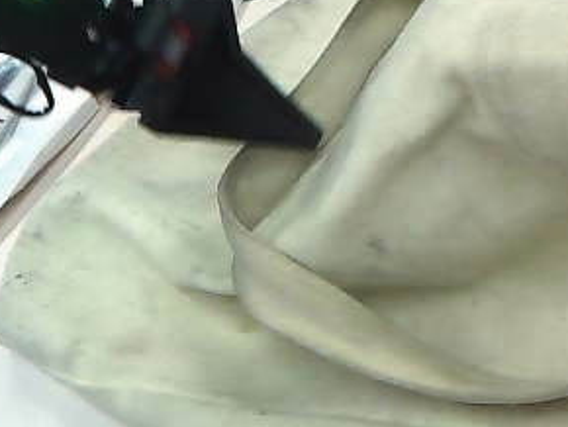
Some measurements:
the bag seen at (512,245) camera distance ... 31.0 cm.
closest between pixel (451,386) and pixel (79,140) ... Pixel (451,386).
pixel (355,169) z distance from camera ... 29.6 cm.
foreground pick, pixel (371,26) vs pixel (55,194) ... Pixel (371,26).
